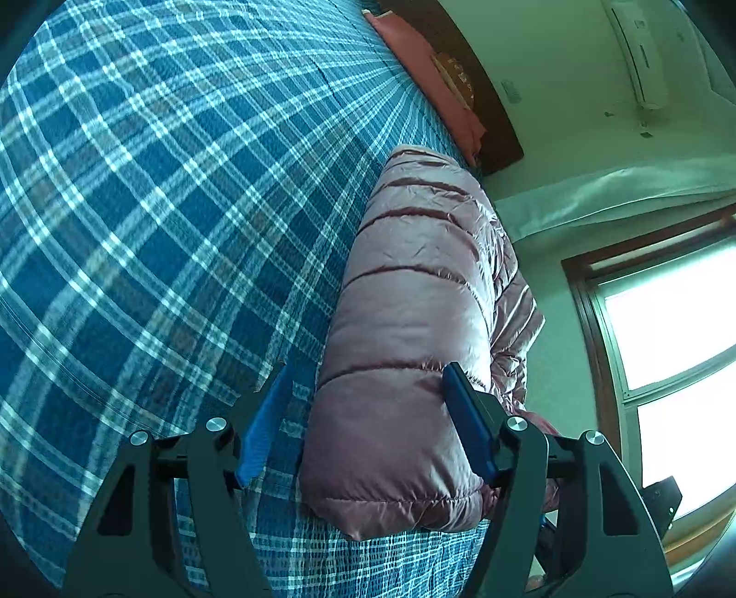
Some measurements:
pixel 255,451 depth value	0.075 m
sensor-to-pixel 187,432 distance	0.092 m
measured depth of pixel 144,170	0.095 m
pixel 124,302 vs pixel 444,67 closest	Pixel 124,302
